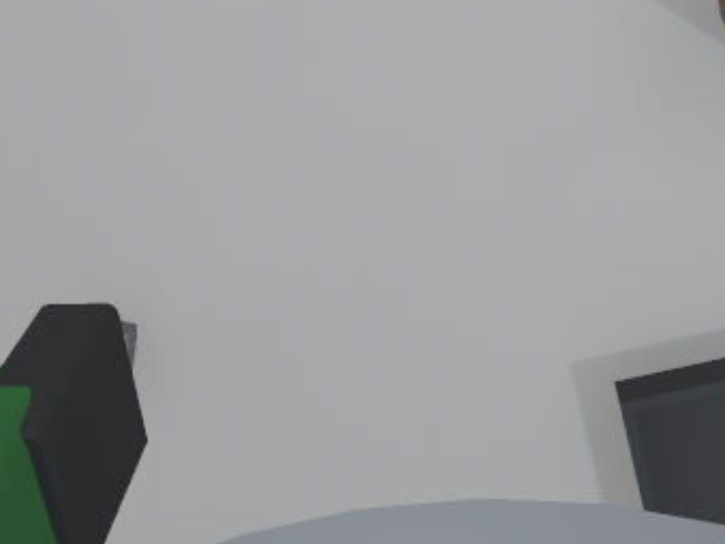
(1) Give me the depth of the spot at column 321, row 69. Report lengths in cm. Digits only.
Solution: 25.8
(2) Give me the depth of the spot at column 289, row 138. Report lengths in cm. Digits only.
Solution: 26.5
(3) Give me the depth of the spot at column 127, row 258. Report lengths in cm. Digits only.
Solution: 28.1
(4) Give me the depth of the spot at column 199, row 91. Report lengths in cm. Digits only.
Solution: 26.4
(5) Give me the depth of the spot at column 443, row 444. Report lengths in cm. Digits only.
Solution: 28.7
